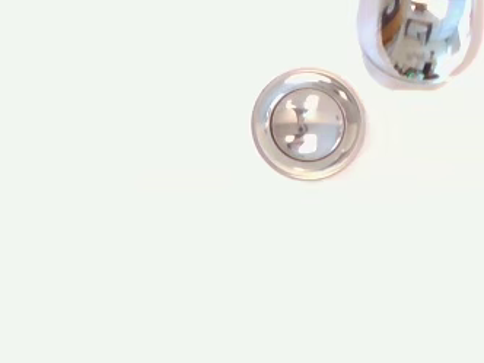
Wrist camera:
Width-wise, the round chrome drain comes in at six centimetres.
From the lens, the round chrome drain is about forty-five centimetres away.
